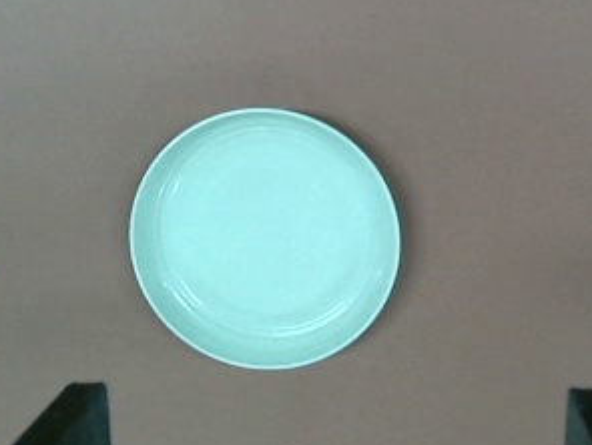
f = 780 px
What's the depth of the surface at [141, 227] in this frame?
Approximately 59.3 centimetres.
What's the depth of the surface at [452, 237] in this frame?
Approximately 58.0 centimetres.
What's the depth of the surface at [67, 57] in this frame?
Approximately 59.0 centimetres.
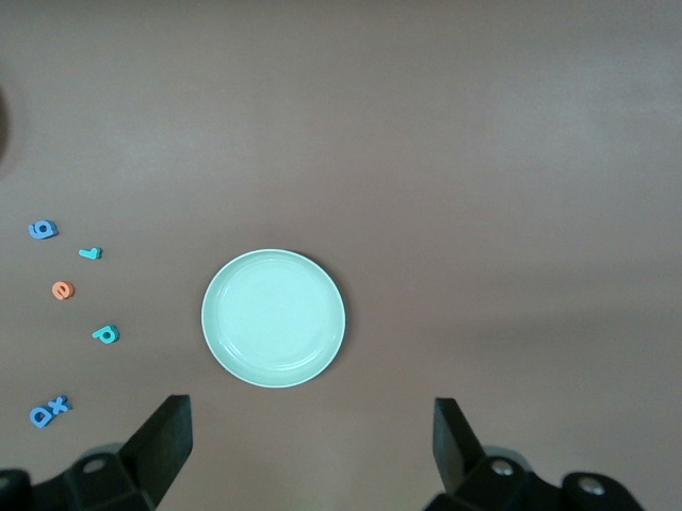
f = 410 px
What's the depth of the surface at [191, 62] in this frame?
Approximately 53.9 centimetres.
What's the depth of the surface at [115, 113] in this frame?
Approximately 55.3 centimetres.
What's the depth of the surface at [206, 94] in this frame?
Approximately 54.5 centimetres.
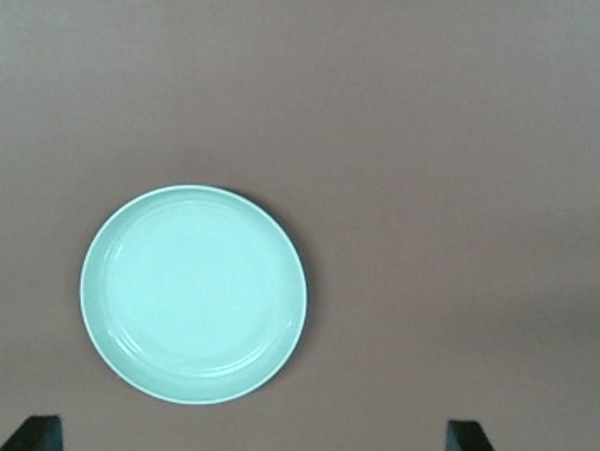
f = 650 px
What's the depth of the surface at [68, 302] in this frame?
Approximately 60.2 centimetres.
What's the depth of the surface at [590, 433] in this frame?
Approximately 60.4 centimetres.
What's the depth of the surface at [575, 152] in this frame?
Approximately 55.4 centimetres.
